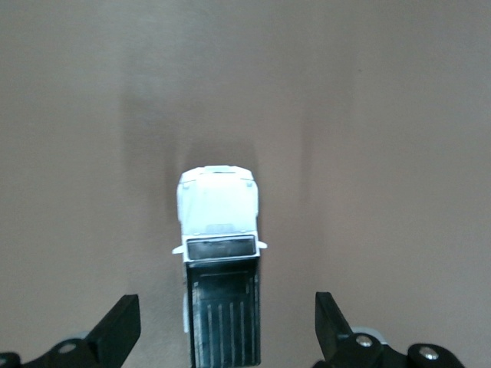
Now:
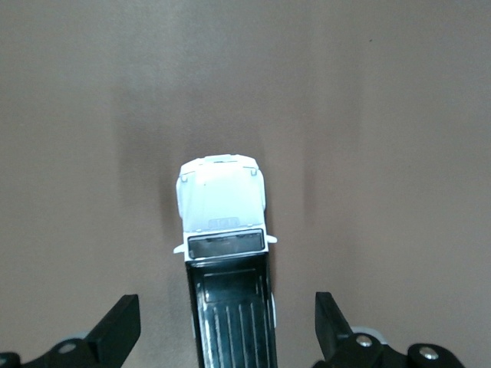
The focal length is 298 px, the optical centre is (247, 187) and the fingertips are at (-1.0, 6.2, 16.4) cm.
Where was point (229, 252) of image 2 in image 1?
[223, 255]
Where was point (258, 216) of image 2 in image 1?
[251, 224]
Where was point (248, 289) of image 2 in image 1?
[239, 289]
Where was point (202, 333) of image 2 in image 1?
[194, 328]
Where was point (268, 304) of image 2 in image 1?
[256, 302]
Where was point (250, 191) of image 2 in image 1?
[245, 200]
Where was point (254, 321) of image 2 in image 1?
[243, 318]
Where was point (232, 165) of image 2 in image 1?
[229, 176]
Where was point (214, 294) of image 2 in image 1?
[208, 293]
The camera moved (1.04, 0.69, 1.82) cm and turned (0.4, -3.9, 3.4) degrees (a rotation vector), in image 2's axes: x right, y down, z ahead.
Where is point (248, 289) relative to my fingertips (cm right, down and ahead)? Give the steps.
Match in image 1: (239, 289)
Lens distortion: small
Without the rotation = (239, 289) rotated by (-0.4, 3.9, -3.4) degrees = (265, 291)
Parallax in x = 265 - 248 = 17 px
Pixels from centre = 265 - 247 = 18 px
Depth = (focal length * move right - pixels from centre * move ahead) / parallax = (298 * 1.04 - 18 * 1.82) / 17 = (309.92 - 32.76) / 17 = 277.16 / 17 = 16.3 cm
Right of the camera = (x - centre x) * depth / focal length = (248 - 247) * 16.3 / 298 = 0.1 cm
Down from the camera = (y - centre y) * depth / focal length = (289 - 187) * 16.3 / 298 = 5.6 cm
Offset = (right, down, depth) - fingertips = (0.1, 5.6, 16.3) - (-1.0, 6.2, 16.4) = (1.1, -0.6, -0.1) cm
If I closed now, would that point be between the fingertips? yes
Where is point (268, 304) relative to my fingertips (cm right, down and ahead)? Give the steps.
Match in image 1: (256, 302)
Lens distortion: small
Without the rotation = (256, 302) rotated by (-0.4, 3.9, -3.4) degrees = (283, 304)
Parallax in x = 283 - 268 = 15 px
Pixels from centre = 283 - 247 = 36 px
Depth = (focal length * move right - pixels from centre * move ahead) / parallax = (298 * 1.04 - 36 * 1.82) / 15 = (309.92 - 65.52) / 15 = 244.4 / 15 = 16.3 cm
Right of the camera = (x - centre x) * depth / focal length = (268 - 247) * 16.3 / 298 = 1.1 cm
Down from the camera = (y - centre y) * depth / focal length = (304 - 187) * 16.3 / 298 = 6.4 cm
Offset = (right, down, depth) - fingertips = (1.1, 6.4, 16.3) - (-1.0, 6.2, 16.4) = (2.1, 0.2, -0.1) cm
If I closed now, would that point be between the fingertips? maybe
